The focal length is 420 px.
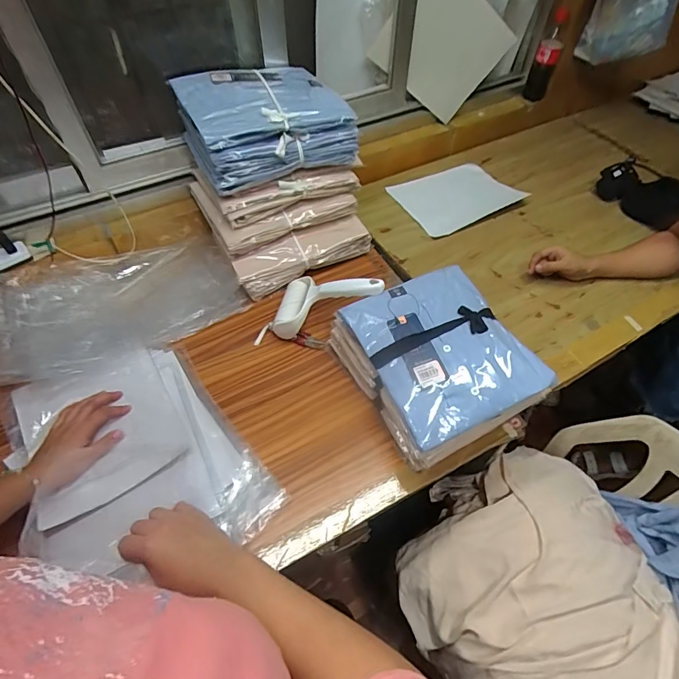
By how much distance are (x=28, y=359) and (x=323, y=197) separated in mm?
547

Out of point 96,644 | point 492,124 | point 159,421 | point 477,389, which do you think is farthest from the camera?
point 492,124

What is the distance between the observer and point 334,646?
33.1 centimetres

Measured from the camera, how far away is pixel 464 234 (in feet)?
2.92

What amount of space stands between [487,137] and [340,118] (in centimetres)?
58.4

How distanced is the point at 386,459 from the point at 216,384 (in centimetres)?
29.3

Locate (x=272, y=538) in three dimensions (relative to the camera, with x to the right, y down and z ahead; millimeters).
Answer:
(-87, 258, 546)

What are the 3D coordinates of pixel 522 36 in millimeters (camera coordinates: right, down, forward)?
(449, -743, 1034)

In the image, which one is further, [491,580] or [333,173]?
[333,173]

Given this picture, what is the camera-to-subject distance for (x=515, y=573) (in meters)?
0.67

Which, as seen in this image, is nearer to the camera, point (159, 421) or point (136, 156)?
point (159, 421)

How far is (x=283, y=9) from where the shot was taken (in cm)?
73.3

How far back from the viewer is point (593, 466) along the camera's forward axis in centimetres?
146.8

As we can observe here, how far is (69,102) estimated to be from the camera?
2.155 ft

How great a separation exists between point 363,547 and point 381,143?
3.821 feet

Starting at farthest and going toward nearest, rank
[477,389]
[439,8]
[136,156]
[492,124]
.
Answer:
[492,124] → [439,8] → [136,156] → [477,389]

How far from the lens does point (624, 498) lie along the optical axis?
0.83 m

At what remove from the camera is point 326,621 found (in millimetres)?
352

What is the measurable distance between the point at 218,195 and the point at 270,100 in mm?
175

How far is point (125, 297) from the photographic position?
2.447ft

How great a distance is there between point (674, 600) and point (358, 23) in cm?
119.6

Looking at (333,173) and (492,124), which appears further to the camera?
(492,124)

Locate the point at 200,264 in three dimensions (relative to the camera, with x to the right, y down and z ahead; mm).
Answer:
(-258, -140, 782)
